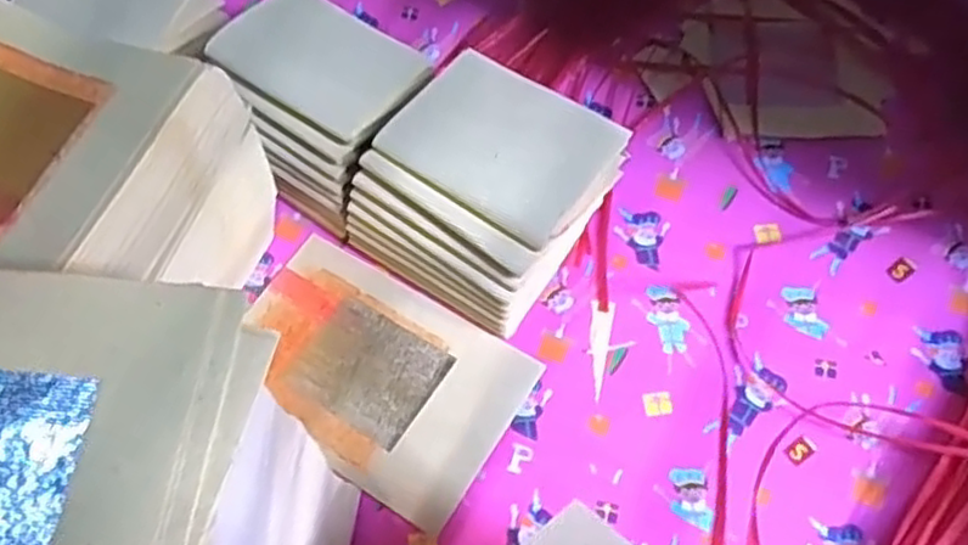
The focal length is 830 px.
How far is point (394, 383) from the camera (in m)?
0.641
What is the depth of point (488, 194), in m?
0.603
